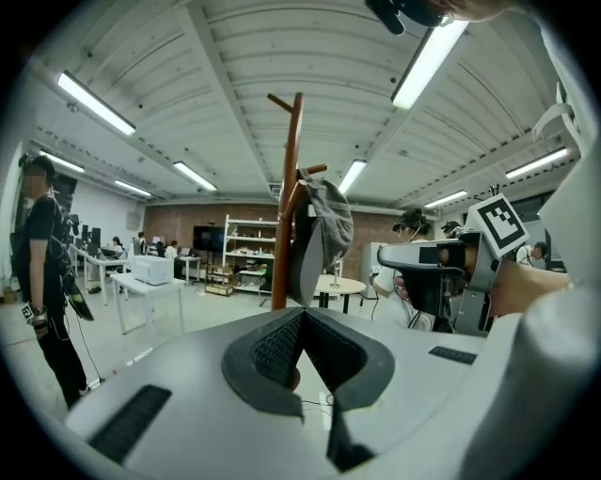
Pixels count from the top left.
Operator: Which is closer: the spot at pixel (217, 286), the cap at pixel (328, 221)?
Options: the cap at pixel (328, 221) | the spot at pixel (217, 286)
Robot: the cap at pixel (328, 221)
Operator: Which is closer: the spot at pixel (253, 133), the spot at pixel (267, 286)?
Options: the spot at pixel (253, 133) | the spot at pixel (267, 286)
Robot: the spot at pixel (253, 133)
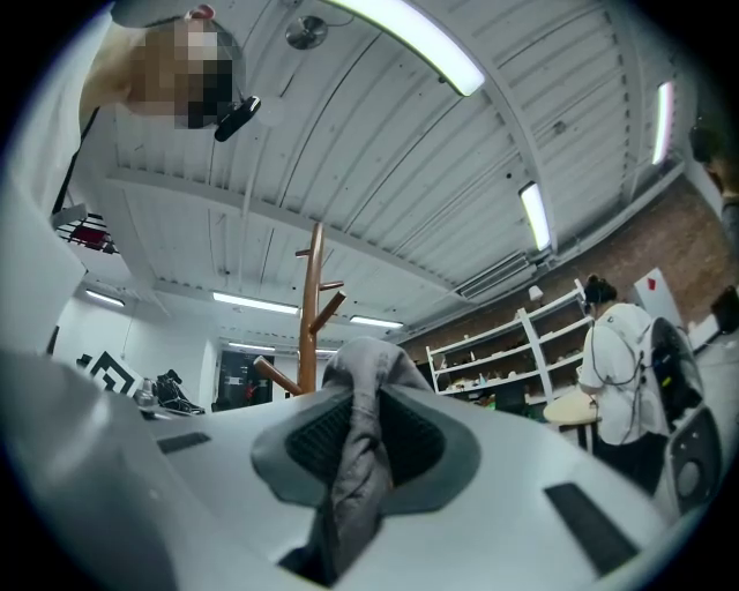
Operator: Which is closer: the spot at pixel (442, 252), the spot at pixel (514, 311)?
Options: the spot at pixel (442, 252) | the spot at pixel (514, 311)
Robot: the spot at pixel (442, 252)
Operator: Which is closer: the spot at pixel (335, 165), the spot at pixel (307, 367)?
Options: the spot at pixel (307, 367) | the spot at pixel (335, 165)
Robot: the spot at pixel (307, 367)
